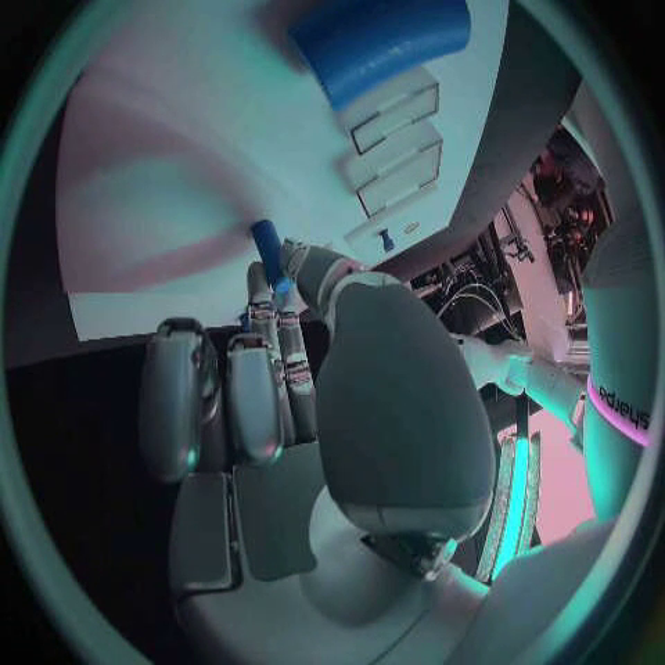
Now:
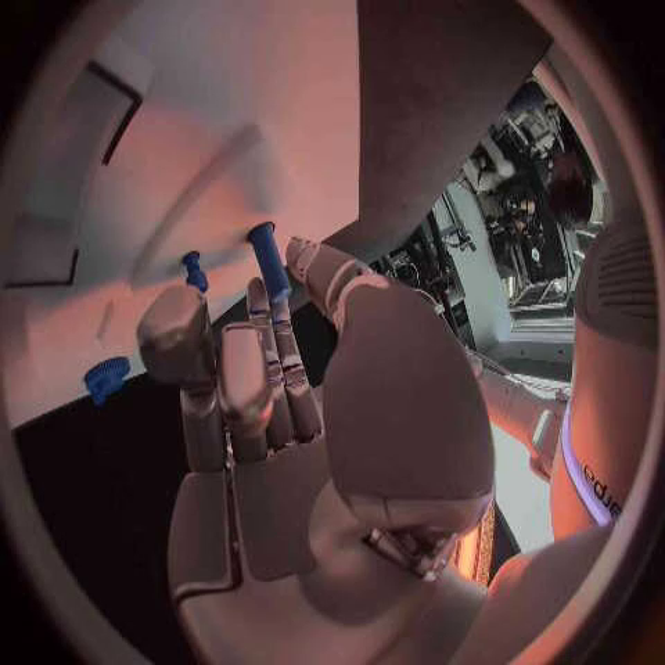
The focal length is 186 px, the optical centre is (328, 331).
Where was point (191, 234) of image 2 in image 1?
[393, 220]
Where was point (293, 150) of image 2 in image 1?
[440, 192]
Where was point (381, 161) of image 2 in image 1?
[468, 195]
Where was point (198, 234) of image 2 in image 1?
[395, 221]
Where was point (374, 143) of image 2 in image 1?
[468, 188]
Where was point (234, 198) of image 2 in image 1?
[415, 209]
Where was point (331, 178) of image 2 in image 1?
[446, 204]
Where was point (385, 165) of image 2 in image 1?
[470, 197]
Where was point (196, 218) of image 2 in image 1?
[400, 213]
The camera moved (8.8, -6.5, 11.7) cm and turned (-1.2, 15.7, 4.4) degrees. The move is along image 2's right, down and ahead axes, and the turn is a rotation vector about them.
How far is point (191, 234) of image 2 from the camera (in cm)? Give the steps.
Same point in image 1: (393, 220)
Lens distortion: too large to triangulate
Depth ≈ 8.2 cm
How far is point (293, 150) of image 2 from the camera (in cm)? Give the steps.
Same point in image 1: (440, 192)
Lens distortion: too large to triangulate
Depth ≈ 8.0 cm
